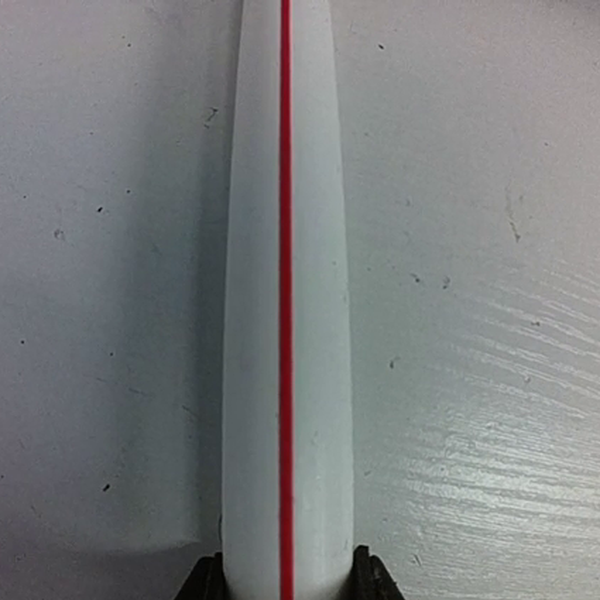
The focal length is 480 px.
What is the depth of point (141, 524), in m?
0.097
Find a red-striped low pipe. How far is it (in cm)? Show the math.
Pixel: (288, 420)
Endpoints: (225, 338), (349, 338)
Size in the image = 349 - 225 = 124 px
Real size: about 2.7 cm
Depth = focal length * real size / size in the image = 480 * 2.7 / 124 = 10.5 cm
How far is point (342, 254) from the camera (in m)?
0.110
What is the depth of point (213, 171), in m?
0.117
